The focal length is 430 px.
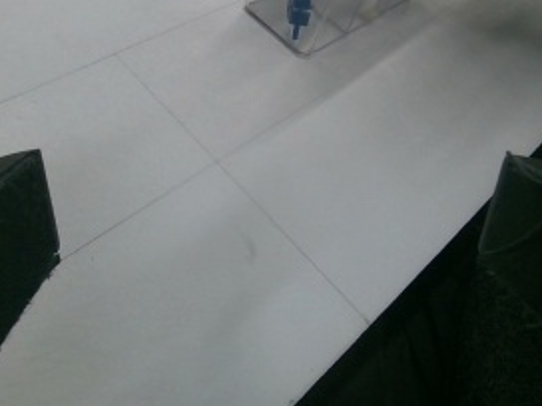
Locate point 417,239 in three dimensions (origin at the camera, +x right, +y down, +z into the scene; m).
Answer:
(0.074, 0.019, 0.227)

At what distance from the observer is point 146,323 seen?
6.89 inches

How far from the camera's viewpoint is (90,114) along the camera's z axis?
0.720 ft

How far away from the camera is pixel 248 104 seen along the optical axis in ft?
0.808

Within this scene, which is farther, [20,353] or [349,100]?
[349,100]

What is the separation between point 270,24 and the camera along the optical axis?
0.921ft

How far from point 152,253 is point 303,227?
0.074 meters

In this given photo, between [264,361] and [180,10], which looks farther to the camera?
[180,10]

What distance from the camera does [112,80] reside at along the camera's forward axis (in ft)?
0.767

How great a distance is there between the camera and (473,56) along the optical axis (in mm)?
315

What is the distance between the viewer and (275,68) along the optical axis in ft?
0.873

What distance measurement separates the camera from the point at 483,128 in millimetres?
280

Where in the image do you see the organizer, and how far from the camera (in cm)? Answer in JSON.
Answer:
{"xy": [355, 12], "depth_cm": 28.6}

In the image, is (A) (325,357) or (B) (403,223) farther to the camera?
(B) (403,223)

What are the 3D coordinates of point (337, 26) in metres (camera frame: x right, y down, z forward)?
(0.044, -0.116, 0.290)

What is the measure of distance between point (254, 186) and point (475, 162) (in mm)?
137

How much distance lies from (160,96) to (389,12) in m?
0.186

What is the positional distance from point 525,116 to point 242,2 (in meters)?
0.201
